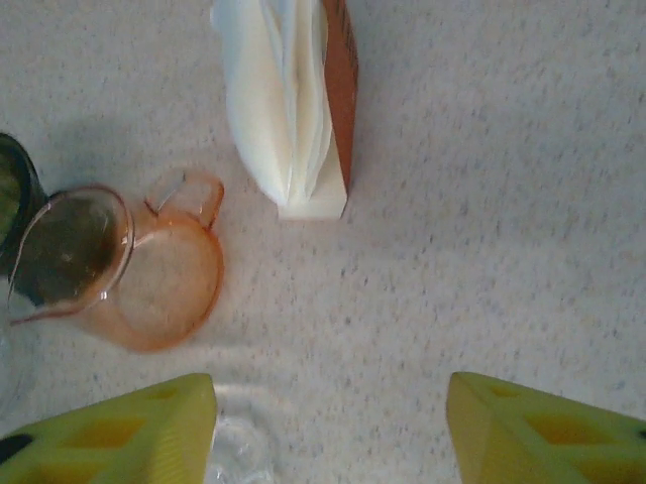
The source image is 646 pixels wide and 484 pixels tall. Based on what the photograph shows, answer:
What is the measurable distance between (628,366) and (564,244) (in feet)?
0.238

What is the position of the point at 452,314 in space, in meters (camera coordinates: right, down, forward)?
(0.077, 0.041, 0.237)

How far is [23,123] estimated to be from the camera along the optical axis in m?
0.381

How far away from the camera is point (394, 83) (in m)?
0.293

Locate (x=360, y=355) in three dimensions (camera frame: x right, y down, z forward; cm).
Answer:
(2.2, 6.7, 24.4)

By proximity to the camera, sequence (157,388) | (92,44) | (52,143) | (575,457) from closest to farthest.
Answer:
(575,457)
(157,388)
(52,143)
(92,44)

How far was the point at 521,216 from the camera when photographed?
9.60 inches

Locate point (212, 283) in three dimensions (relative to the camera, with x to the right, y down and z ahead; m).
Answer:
(-0.080, 0.027, 0.282)

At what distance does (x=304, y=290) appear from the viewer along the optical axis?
264mm

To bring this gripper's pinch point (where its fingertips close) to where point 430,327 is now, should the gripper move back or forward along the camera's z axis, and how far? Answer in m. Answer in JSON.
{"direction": "forward", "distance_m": 0.146}

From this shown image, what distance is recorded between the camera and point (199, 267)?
0.947 ft

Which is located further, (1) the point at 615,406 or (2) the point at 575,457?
(1) the point at 615,406

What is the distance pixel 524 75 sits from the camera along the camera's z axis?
27.0 cm

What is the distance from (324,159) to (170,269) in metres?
0.147

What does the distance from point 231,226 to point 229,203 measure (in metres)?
0.019

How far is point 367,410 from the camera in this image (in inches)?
9.19

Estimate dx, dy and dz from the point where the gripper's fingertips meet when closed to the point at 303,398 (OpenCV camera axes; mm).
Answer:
(-15, 60, 152)

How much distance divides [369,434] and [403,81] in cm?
24.3

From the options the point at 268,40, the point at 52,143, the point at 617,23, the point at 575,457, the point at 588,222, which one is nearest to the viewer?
the point at 575,457

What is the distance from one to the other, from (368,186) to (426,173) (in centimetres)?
3.9

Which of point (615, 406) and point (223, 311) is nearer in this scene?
point (615, 406)

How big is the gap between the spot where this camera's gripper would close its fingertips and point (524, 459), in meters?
0.045

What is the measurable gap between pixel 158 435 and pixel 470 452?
6.0 centimetres

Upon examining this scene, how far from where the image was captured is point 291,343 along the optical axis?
25.6 cm

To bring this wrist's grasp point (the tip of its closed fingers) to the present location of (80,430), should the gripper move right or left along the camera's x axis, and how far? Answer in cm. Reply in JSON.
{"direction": "left", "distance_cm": 4.3}

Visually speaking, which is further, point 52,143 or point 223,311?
point 52,143

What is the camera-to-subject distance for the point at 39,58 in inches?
15.86
